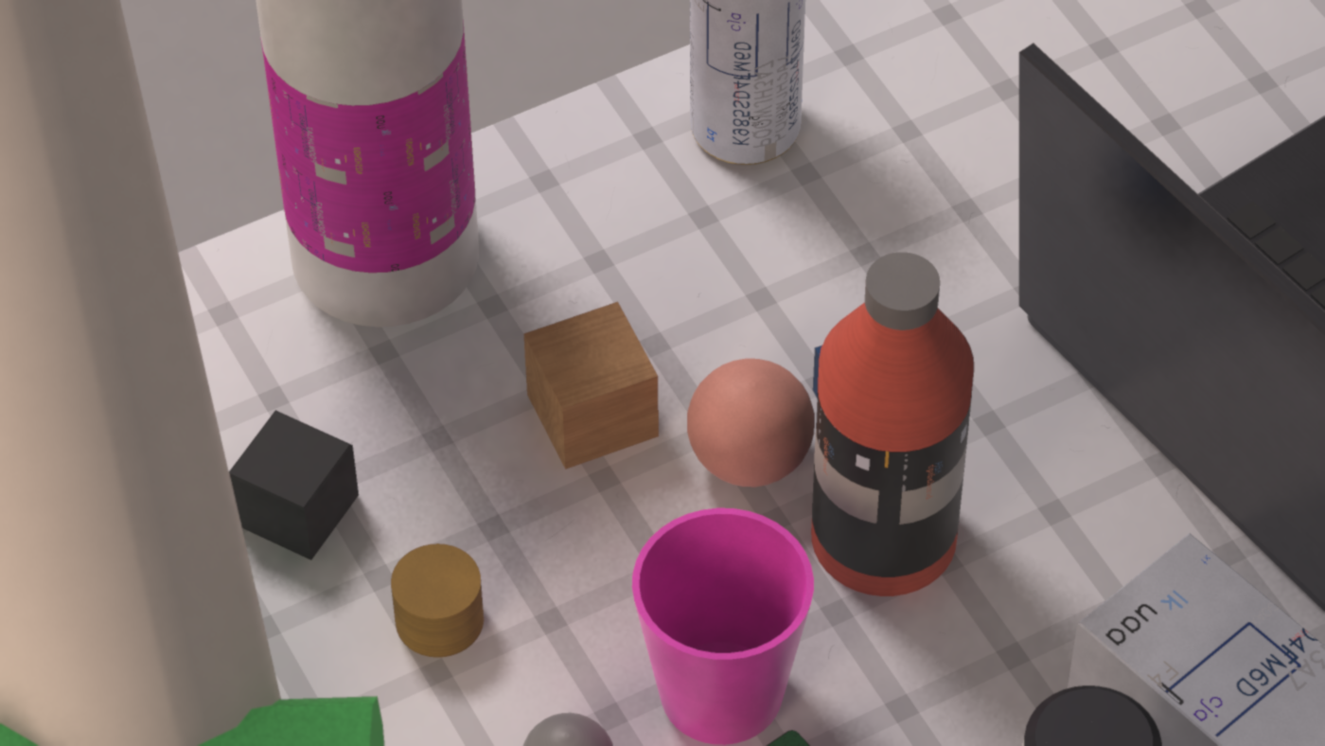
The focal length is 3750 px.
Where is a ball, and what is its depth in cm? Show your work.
Location: (750, 422)
Edges: (687, 422), (814, 422)
Apparent span = 814 − 687 = 127 px
Actual span ≈ 5.6 cm
Distance from the camera = focal length × actual span ÷ apparent span = 3750 × 5.6 ÷ 127 = 165.4 cm
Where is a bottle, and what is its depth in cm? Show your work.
Location: (892, 434)
Edges: (816, 417), (967, 431)
Apparent span = √((967 − 816)² + (431 − 417)²) = 152 px
Actual span ≈ 6.3 cm
Distance from the camera = focal length × actual span ÷ apparent span = 3750 × 6.3 ÷ 152 = 155.4 cm
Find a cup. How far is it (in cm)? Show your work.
Location: (722, 609)
Edges: (679, 730), (744, 510)
Apparent span = √((744 − 679)² + (730 − 510)²) = 229 px
Actual span ≈ 10.0 cm
Distance from the camera = focal length × actual span ÷ apparent span = 3750 × 10.0 ÷ 229 = 163.8 cm
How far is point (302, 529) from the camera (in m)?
1.63
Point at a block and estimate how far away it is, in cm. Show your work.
Location: (294, 484)
Edges: (239, 459), (348, 510)
Apparent span = √((348 − 239)² + (510 − 459)²) = 120 px
Actual span ≈ 5.6 cm
Distance from the camera = focal length × actual span ÷ apparent span = 3750 × 5.6 ÷ 120 = 175.0 cm
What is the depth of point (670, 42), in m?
3.06
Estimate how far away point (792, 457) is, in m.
1.64
